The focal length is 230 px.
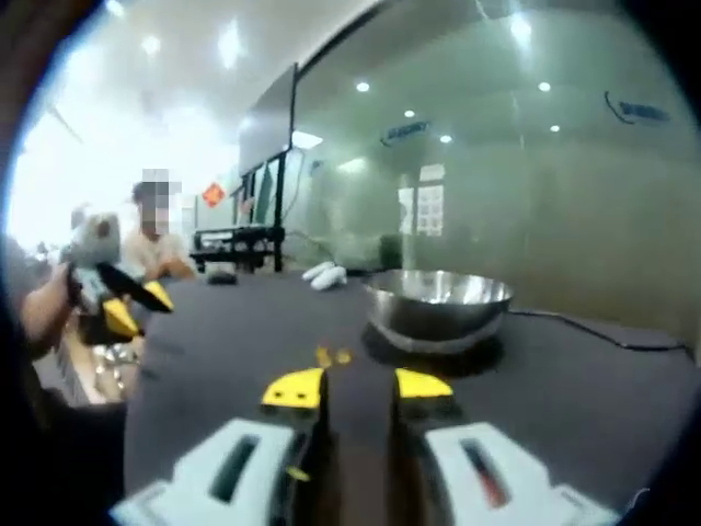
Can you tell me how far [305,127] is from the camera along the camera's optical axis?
51.01 inches

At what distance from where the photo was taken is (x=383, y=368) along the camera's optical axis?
246mm

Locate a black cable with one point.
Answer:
(592, 331)

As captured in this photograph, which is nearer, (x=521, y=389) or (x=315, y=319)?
(x=521, y=389)

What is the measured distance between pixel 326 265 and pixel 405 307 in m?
0.543

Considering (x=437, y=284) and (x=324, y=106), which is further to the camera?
(x=324, y=106)

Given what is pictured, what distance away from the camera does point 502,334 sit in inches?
12.70

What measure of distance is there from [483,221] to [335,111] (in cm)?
97.0

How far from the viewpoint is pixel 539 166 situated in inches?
15.88

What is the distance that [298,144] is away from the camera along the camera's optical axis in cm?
138.2

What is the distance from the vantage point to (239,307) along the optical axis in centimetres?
41.8

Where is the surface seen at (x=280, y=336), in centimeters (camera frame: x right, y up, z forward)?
(-11.6, -10.5, 31.2)

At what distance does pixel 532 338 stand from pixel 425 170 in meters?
0.592

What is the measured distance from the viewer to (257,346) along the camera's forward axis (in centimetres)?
27.3

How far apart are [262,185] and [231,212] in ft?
8.680

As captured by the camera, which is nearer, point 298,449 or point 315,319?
point 298,449

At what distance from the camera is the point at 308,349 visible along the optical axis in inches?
11.22

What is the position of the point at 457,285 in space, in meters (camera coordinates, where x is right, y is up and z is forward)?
(0.156, -0.032, 0.348)
